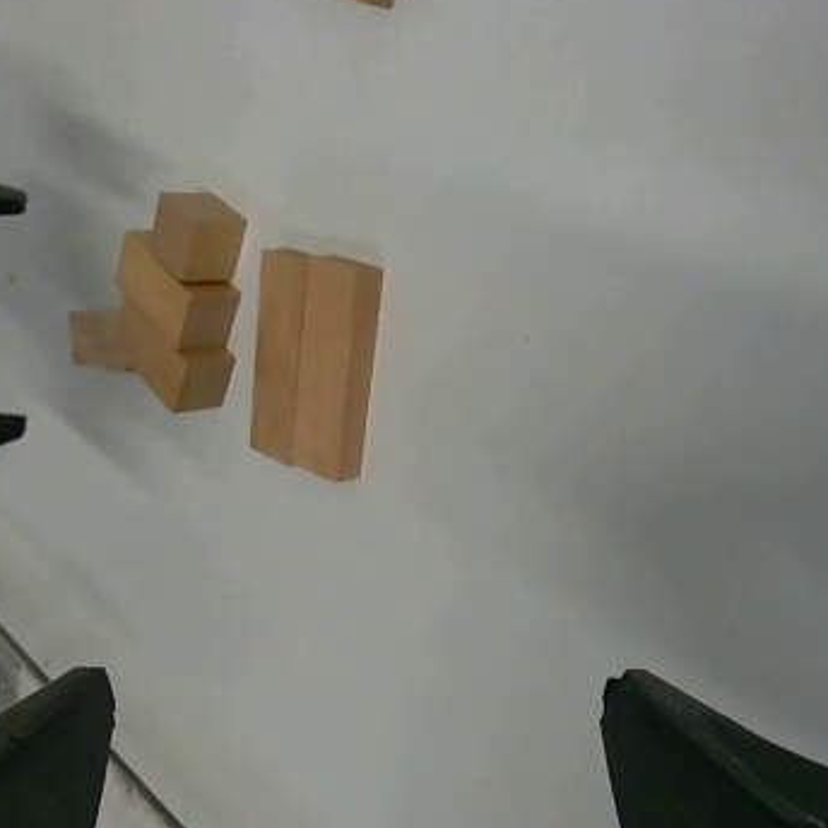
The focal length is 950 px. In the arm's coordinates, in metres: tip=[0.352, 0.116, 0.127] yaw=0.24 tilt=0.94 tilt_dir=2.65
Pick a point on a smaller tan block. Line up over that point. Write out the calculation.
Smaller tan block: pixel (97, 330)
Spot straight below the gripper: (754, 525)
Error right in the image ~ -0.304 m
Error up in the image ~ 0.038 m
Image right, in the arm's axes = (cos(yaw), sin(yaw)) = (cos(0.24), sin(0.24)) = (0.971, 0.238)
Image up, in the arm's axes = (-sin(yaw), cos(yaw)) = (-0.238, 0.971)
Move = error right * image right + error up * image up = -0.304 * (0.971, 0.238) + 0.038 * (-0.238, 0.971) = (-0.304, -0.035) m
New position = tip + move = (0.352, 0.116) + (-0.304, -0.035) = (0.048, 0.081) m
Distance to move = sqrt((-0.304)**2 + (-0.035)**2) = 0.306 m
Lined up before moving (within 0.02 m)? 0.306 >= 0.02, so no
